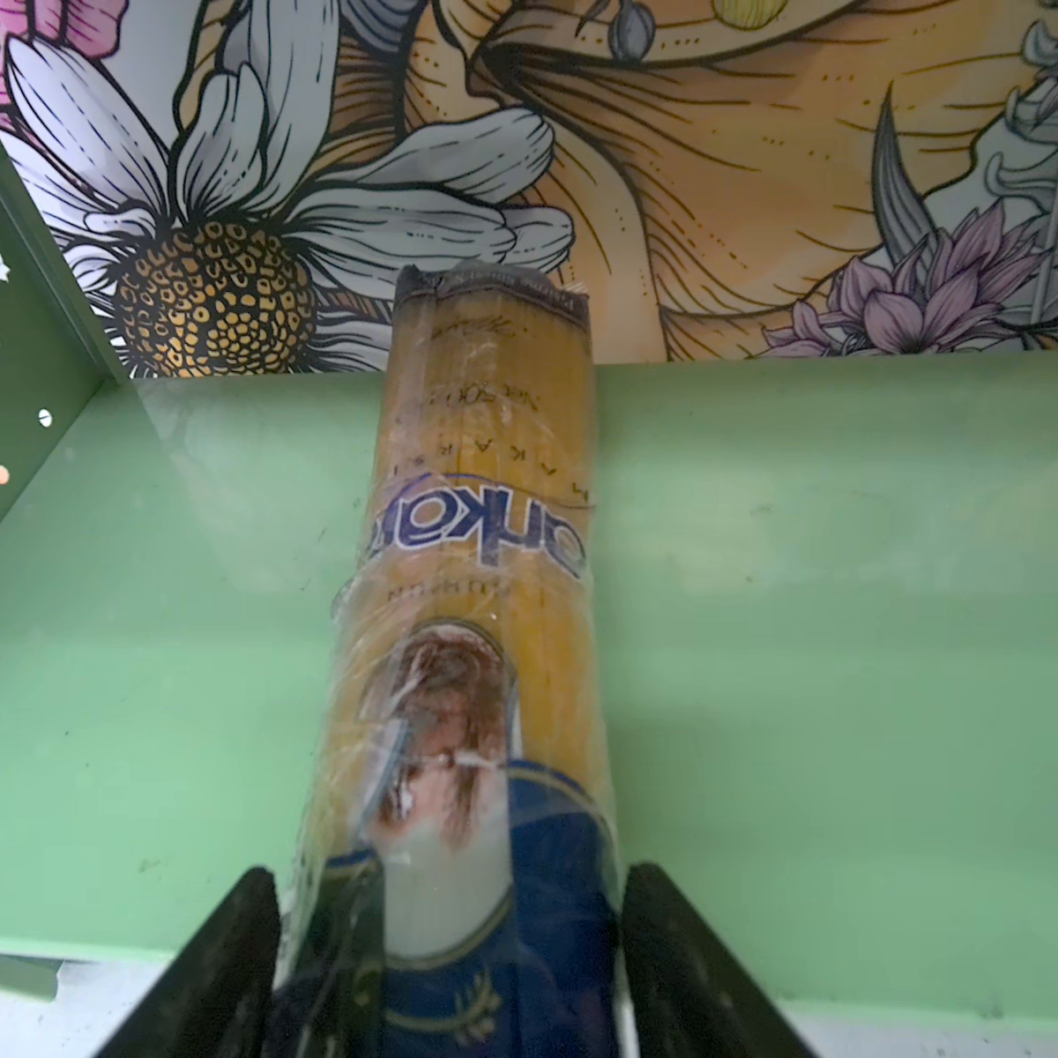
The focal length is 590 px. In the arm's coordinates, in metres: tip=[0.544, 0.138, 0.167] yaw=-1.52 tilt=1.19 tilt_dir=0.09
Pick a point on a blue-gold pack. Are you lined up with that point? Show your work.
Blue-gold pack: at (481, 512)
Where the gripper would land if lowered vertically: (444, 900)
Offset right in the picture ~ 0.010 m
Offset up in the picture ~ 0.077 m
Picture right, in the arm's axes = (cos(yaw), sin(yaw)) = (cos(-1.52), sin(-1.52)) = (0.051, -0.999)
Picture up, in the arm's axes = (-sin(yaw), cos(yaw)) = (0.999, 0.051)
Move = offset right * picture right + offset up * picture up = 0.010 * (0.051, -0.999) + 0.077 * (0.999, 0.051) = (0.077, -0.006) m
Target = tip + move = (0.544, 0.138) + (0.077, -0.006) = (0.621, 0.132) m
Distance to move = sqrt(0.077**2 + (-0.006)**2) = 0.077 m
Lined up (within 0.02 m)? 0.077 >= 0.02, so no
